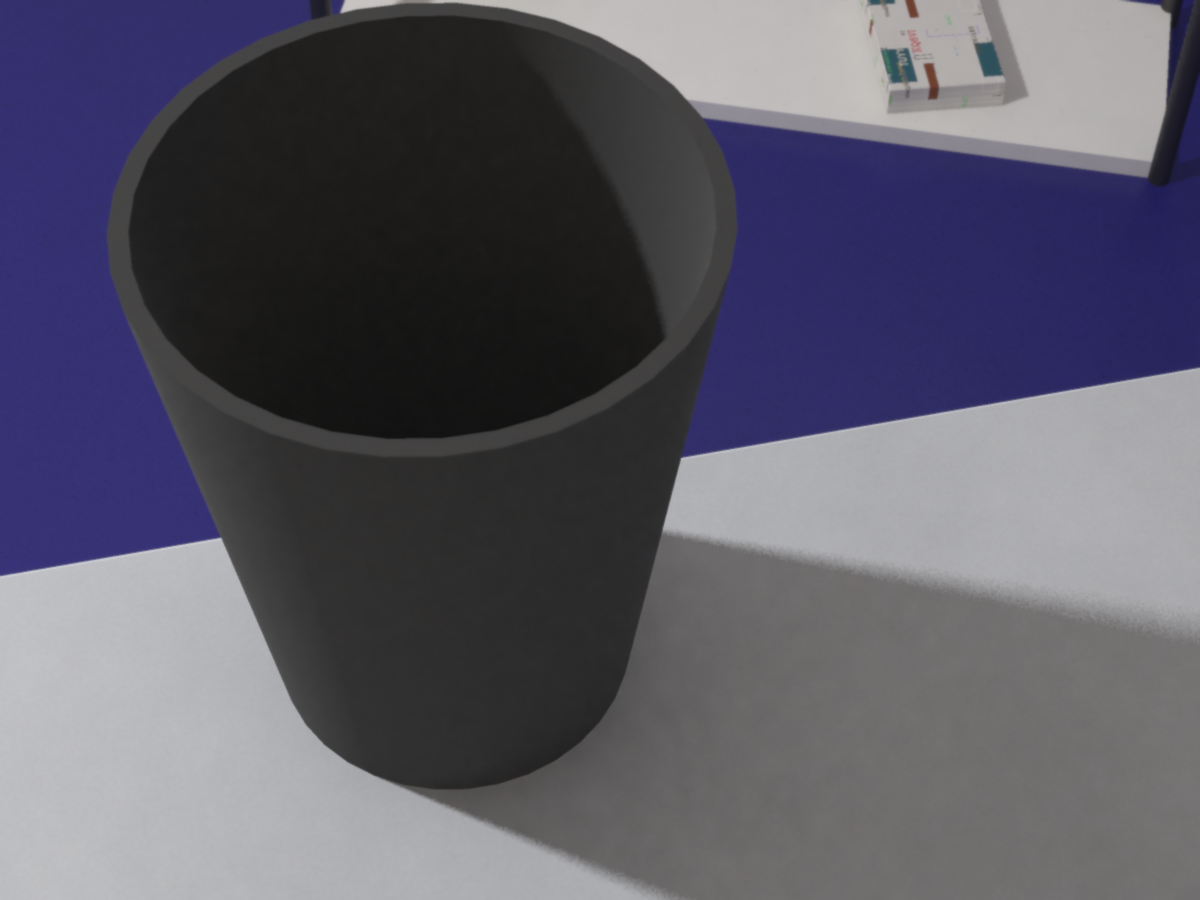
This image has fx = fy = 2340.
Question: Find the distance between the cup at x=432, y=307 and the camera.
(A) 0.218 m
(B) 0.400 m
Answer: B

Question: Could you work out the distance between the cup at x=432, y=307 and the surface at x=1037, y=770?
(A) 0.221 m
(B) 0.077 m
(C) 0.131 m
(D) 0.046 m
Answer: C

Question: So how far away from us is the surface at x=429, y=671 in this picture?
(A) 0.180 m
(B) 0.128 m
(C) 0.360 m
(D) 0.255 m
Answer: C

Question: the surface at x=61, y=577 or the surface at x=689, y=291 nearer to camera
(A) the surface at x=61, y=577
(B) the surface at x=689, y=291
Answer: B

